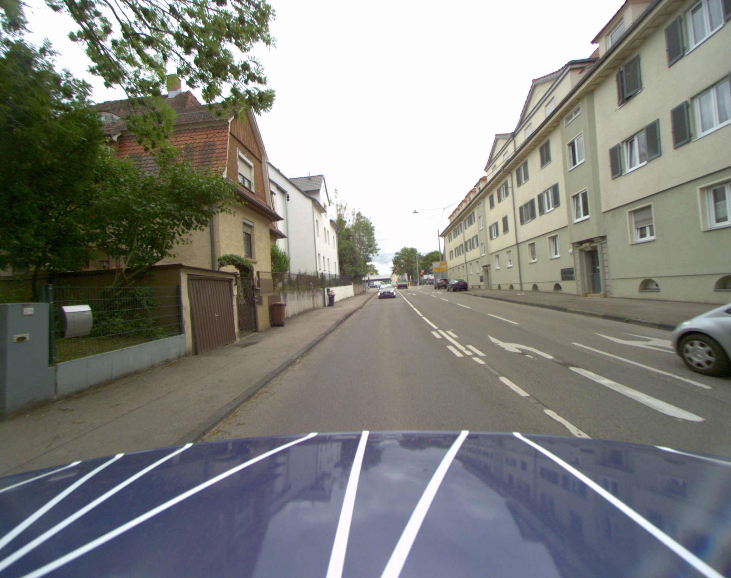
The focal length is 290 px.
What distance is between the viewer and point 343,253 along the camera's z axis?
3794 cm

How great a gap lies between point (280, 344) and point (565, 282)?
1692cm

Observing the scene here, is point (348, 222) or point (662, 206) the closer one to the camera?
point (662, 206)

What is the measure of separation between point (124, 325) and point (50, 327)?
273cm

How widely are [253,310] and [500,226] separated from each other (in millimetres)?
23784

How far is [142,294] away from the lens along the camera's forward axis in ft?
21.1

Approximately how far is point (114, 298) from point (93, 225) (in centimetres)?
179

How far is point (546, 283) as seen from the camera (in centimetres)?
1953

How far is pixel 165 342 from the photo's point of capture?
21.2 feet

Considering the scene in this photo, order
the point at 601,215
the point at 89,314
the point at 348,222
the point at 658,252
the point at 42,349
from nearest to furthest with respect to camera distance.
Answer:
the point at 42,349 → the point at 89,314 → the point at 658,252 → the point at 601,215 → the point at 348,222

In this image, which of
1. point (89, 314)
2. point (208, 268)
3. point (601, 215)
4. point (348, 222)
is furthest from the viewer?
point (348, 222)

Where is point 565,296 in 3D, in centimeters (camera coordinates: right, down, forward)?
(1148, 43, 1681)

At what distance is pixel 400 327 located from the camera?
10.5 m

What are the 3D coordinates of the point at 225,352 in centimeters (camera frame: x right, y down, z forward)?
(-370, 168, 785)

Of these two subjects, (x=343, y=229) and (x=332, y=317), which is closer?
(x=332, y=317)

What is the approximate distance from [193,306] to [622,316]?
1279 centimetres

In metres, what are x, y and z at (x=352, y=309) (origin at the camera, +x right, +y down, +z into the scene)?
(-0.79, 1.22, 18.01)

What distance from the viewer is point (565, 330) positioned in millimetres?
8685

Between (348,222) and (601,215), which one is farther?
(348,222)

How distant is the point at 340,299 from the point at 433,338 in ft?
63.1

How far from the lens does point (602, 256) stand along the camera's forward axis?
1415cm

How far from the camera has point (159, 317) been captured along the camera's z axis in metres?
6.54

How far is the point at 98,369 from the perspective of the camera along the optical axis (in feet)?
15.4
